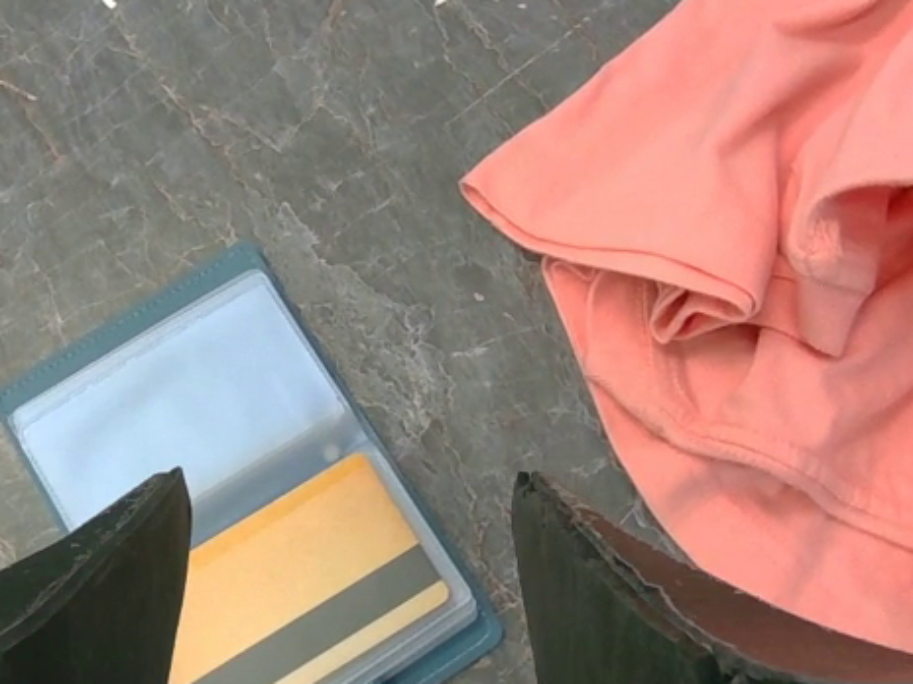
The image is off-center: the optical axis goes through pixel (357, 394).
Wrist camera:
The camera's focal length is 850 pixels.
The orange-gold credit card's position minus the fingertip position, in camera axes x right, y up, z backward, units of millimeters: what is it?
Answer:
[-12, -39, -108]
